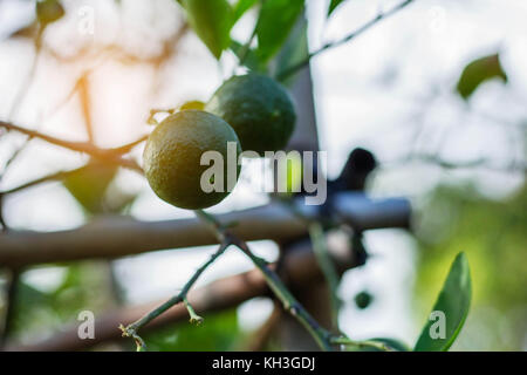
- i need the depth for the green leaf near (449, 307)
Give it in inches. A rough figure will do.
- 15 inches
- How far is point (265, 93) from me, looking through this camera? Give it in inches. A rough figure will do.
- 16 inches
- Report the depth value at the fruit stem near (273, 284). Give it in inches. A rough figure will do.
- 15 inches
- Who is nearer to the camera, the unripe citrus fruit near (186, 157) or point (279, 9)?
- The unripe citrus fruit near (186, 157)
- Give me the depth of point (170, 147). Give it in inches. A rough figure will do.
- 14 inches
